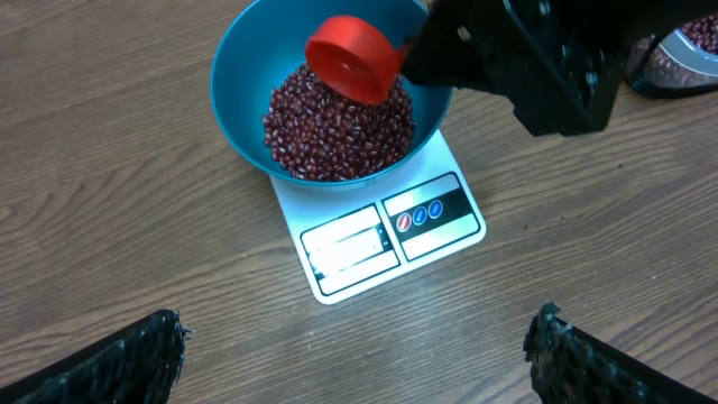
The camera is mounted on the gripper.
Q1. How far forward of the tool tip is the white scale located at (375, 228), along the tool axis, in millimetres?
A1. around 190mm

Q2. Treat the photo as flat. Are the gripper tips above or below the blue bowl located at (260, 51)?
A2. below

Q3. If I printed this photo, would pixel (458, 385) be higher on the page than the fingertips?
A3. no

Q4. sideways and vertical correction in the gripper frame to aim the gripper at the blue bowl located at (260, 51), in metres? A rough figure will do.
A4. 0.08m to the left / 0.05m up

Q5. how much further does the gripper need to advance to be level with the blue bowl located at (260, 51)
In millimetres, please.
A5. around 242mm

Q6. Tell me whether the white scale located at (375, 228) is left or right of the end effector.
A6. right

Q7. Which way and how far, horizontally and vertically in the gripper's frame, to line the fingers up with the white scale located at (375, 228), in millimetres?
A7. 13mm to the right / 79mm down

